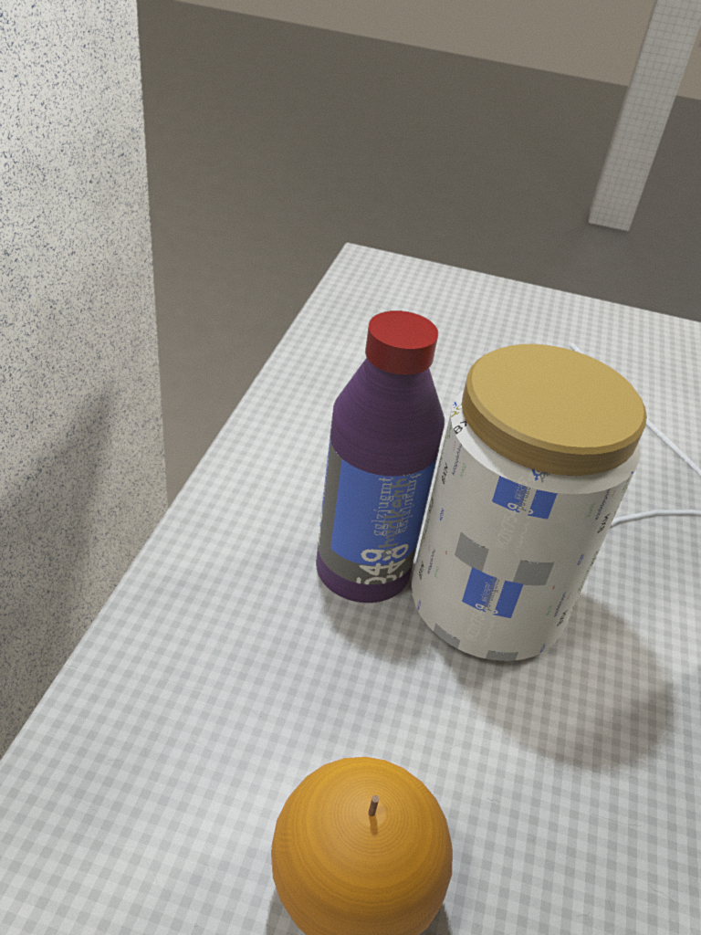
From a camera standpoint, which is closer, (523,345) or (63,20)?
(523,345)

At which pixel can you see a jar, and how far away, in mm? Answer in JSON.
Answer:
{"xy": [524, 498], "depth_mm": 330}

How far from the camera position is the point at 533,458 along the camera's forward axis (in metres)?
0.321

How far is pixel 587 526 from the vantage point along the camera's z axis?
342 millimetres

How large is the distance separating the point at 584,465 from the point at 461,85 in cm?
419.0

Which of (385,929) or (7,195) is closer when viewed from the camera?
(385,929)

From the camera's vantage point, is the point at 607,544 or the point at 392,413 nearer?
the point at 392,413

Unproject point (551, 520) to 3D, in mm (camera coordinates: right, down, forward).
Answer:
(82, 22, 335)

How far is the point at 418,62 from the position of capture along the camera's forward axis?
4.256 m

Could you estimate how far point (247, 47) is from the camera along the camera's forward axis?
4.136m

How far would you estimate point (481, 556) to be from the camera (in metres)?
0.359

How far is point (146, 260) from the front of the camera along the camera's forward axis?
0.801m

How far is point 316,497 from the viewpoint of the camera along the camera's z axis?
48.0 centimetres

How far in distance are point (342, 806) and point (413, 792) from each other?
27mm

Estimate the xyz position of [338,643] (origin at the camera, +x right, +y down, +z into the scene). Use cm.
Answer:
(-0.6, 8.7, 40.4)

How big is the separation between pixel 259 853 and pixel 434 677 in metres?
0.116

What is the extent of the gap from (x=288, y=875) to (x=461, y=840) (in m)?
0.090

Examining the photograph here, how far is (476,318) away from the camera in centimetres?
65.4
